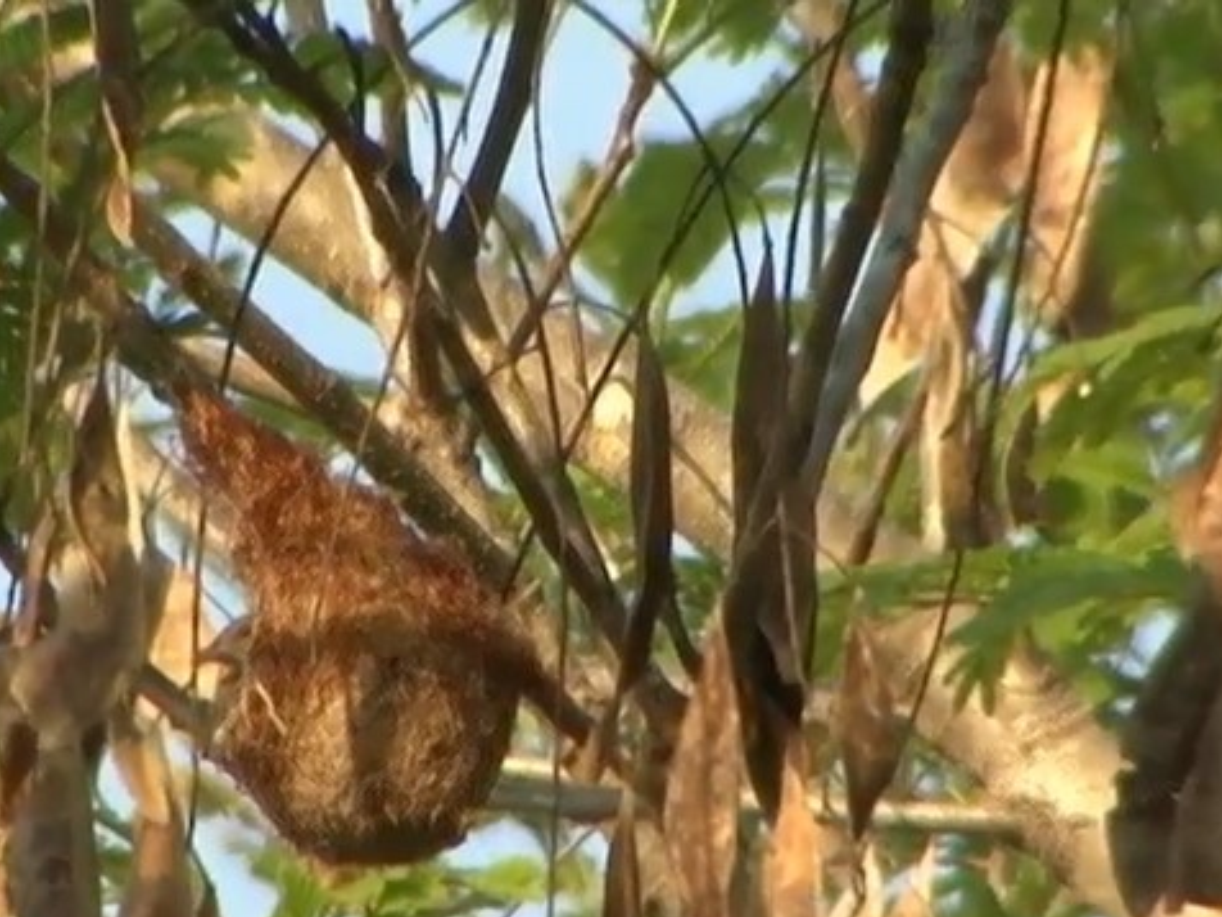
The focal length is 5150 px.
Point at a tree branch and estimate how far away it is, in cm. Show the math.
Position in the image: (604, 805)
Edge pixels: (491, 794), (1015, 820)
Span in the image = sqrt((1015 - 491)^2 + (820 - 794)^2) = 525 px
Actual span ≈ 18.0 cm
Depth = focal length * actual span / span in the image = 5150 * 18.0 / 525 = 176.6 cm
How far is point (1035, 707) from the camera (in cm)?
178.1
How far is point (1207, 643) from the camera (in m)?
1.158
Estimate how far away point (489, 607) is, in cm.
137.9
